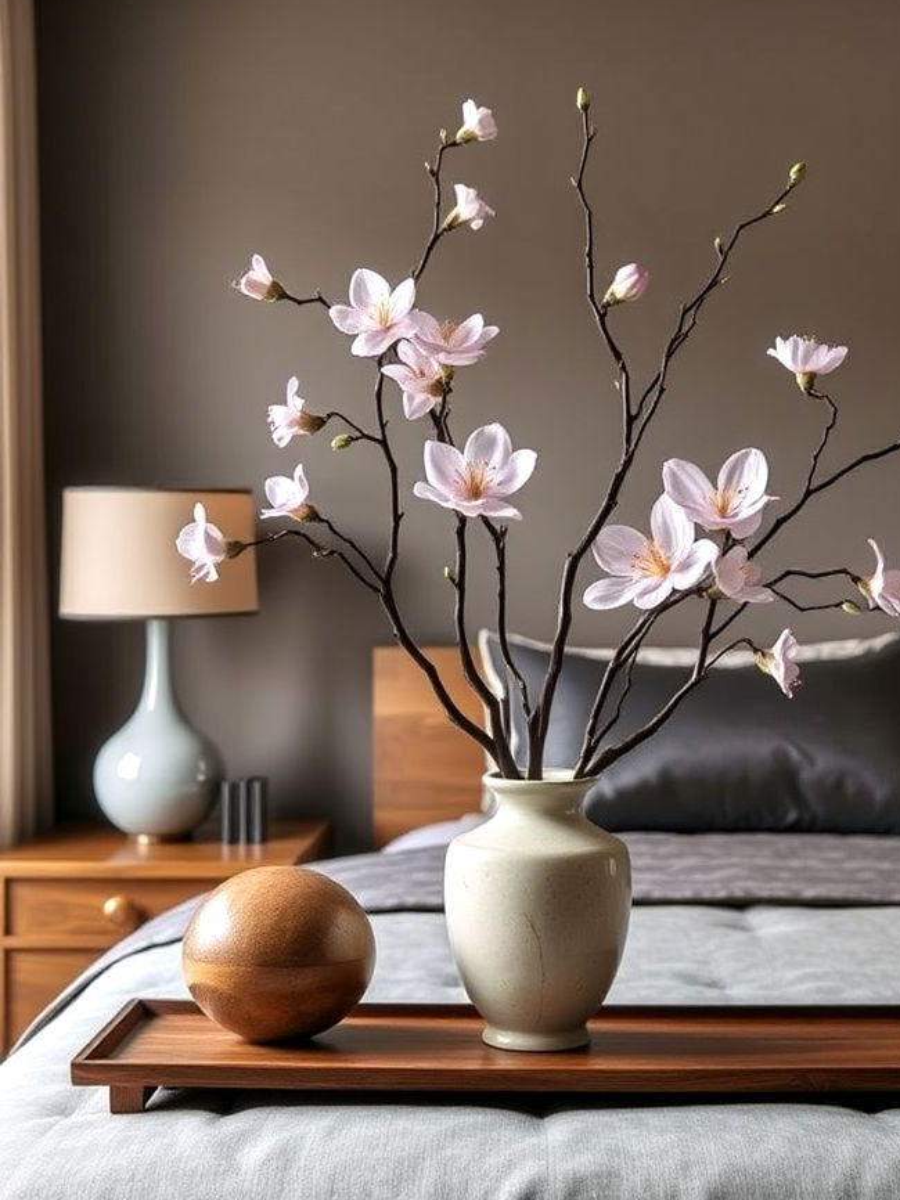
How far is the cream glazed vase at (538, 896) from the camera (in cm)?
152.3
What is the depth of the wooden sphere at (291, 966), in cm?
150.7
